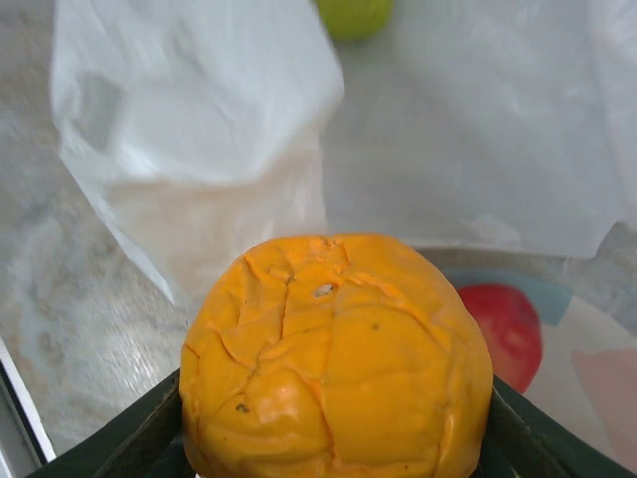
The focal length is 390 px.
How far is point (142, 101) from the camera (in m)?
0.142
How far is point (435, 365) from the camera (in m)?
0.071
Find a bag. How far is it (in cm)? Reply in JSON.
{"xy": [199, 100], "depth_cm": 14.3}
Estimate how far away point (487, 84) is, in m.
0.277
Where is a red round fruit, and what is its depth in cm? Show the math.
Location: (503, 334)
Opposite edges: (489, 284), (532, 379)
Size in the image = √((532 − 489)² + (379 − 284)²) = 104 px
Real size ≈ 5.1 cm
Depth = focal length × real size ÷ size in the image = 390 × 5.1 ÷ 104 = 19.1 cm
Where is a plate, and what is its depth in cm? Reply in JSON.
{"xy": [597, 383], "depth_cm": 21.9}
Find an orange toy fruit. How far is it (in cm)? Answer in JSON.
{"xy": [333, 363], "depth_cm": 6.8}
